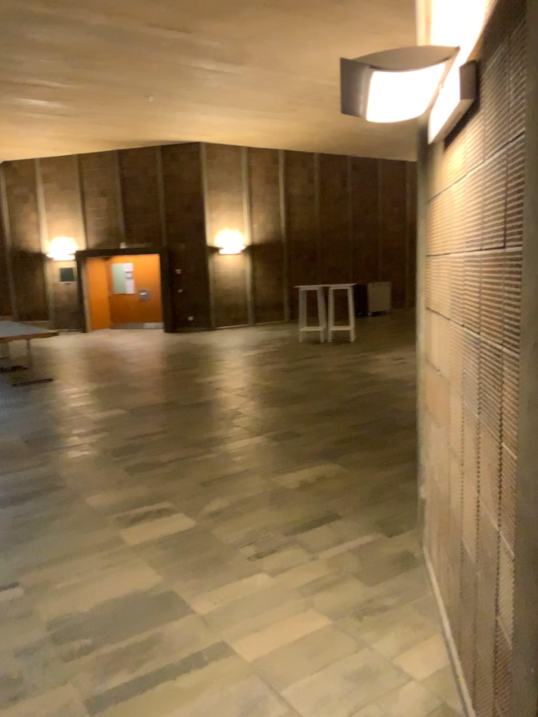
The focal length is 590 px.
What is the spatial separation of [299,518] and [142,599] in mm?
1160

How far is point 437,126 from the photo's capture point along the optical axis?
2139mm

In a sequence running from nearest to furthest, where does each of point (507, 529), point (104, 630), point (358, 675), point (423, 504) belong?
point (507, 529) < point (358, 675) < point (104, 630) < point (423, 504)

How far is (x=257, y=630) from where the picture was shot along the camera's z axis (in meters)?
2.55

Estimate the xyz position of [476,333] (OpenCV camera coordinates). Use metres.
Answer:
(0.61, -0.07, 1.76)

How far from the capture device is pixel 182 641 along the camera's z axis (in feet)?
8.19

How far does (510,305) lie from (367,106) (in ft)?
3.44

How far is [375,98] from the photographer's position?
6.63ft

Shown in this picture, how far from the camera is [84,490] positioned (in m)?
4.25

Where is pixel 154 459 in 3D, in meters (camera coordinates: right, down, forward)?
(-0.95, 0.84, 4.85)

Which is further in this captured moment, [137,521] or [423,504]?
[137,521]

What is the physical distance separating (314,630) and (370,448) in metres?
2.51

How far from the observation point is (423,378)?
2912 mm

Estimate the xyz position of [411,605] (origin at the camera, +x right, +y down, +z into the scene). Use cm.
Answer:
(64, 112, 268)

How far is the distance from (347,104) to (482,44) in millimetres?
552

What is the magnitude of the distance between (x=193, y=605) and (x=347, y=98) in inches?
89.0

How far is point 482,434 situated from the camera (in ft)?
5.63

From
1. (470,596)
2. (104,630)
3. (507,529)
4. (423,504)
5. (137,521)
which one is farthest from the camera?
(137,521)

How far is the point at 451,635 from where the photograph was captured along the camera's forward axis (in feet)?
7.54

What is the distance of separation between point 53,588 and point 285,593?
3.82ft

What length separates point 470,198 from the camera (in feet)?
5.95

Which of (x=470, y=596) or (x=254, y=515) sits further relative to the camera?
(x=254, y=515)

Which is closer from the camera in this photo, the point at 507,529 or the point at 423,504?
the point at 507,529
